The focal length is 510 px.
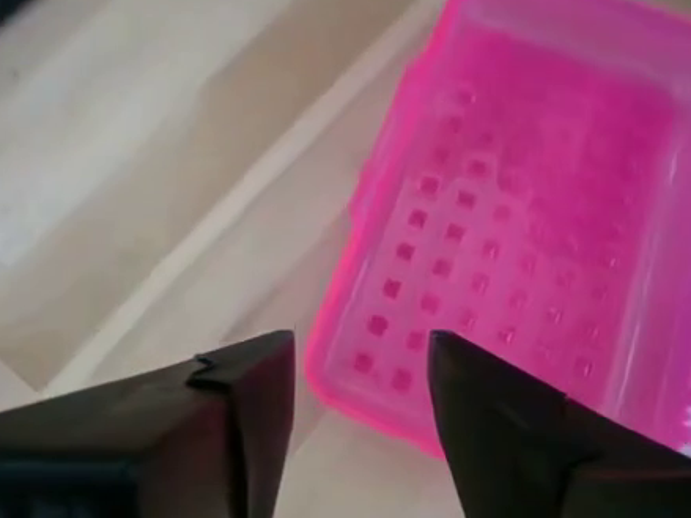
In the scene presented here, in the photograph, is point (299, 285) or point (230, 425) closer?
point (230, 425)

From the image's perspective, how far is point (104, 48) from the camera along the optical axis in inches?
9.31

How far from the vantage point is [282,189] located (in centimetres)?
22.8

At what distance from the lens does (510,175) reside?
0.243m

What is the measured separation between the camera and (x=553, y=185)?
245mm

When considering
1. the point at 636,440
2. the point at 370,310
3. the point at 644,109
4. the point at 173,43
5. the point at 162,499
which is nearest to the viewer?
the point at 162,499

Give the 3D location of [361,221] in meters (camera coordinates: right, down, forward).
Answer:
(0.006, -0.016, 0.217)

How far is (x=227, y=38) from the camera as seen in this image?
0.812 ft

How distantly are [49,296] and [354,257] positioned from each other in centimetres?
12.8

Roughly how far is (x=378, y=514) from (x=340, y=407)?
0.137ft

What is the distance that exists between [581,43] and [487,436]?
0.791 ft

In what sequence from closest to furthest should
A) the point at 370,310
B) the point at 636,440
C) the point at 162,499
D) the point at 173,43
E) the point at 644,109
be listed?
the point at 162,499 → the point at 636,440 → the point at 370,310 → the point at 173,43 → the point at 644,109

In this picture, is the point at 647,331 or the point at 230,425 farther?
the point at 647,331

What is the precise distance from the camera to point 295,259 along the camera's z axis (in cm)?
21.9

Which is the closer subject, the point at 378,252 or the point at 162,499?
the point at 162,499

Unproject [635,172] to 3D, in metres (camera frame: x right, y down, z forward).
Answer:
(0.136, -0.041, 0.252)

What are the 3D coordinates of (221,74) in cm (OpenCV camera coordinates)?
(-6.0, -8.9, 24.1)

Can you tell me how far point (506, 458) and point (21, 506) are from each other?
0.065 metres

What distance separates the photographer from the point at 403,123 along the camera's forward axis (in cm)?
22.2

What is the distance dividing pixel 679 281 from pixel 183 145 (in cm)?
22.0

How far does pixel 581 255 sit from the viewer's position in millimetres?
236

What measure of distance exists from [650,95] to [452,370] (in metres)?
0.237

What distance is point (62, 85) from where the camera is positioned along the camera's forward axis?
22.8 cm
